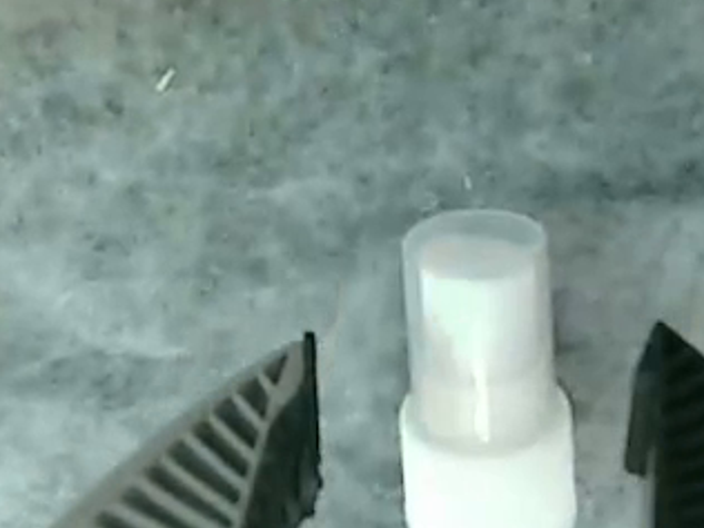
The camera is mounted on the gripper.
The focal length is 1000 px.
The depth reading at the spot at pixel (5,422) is 14.8 centimetres.
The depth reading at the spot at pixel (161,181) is 13.4 centimetres.
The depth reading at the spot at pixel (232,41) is 12.8 centimetres.
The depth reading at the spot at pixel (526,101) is 12.8 centimetres.
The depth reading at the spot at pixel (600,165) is 13.0 centimetres.
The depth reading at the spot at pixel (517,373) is 12.4 centimetres.
